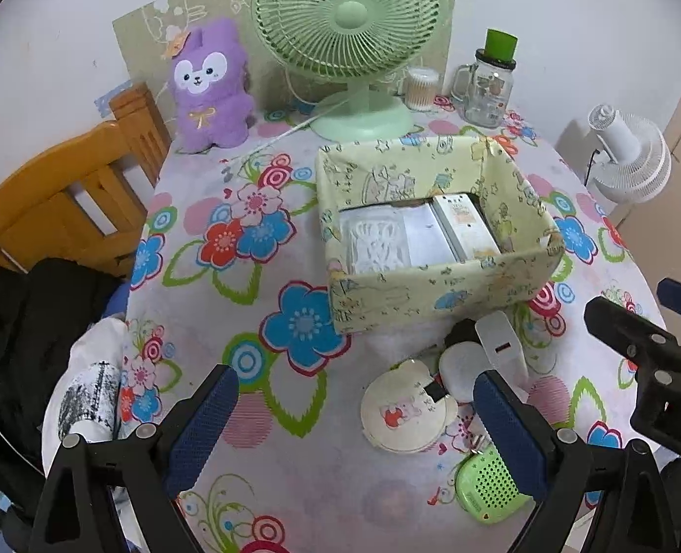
- farther from camera: the cotton-swab jar at column 420, row 87 than the purple plush at column 211, row 83?
- Yes
- Tell me how far into the scene the yellow-green patterned box at column 428, row 280 sits, measured from the camera. I need it in cm. Roughly is fine. Write numbers in words.
- Twenty centimetres
- What's the depth of the green desk fan at column 352, row 32 in this frame, in cm? Roughly is fine. Write numbers in words.
- Twenty-five centimetres
- How far is the purple plush at column 211, row 83 located from the green speaker-like gadget at column 489, row 483, in cm? Roughly is fine. Write numbers in words.
- Fifty-nine centimetres
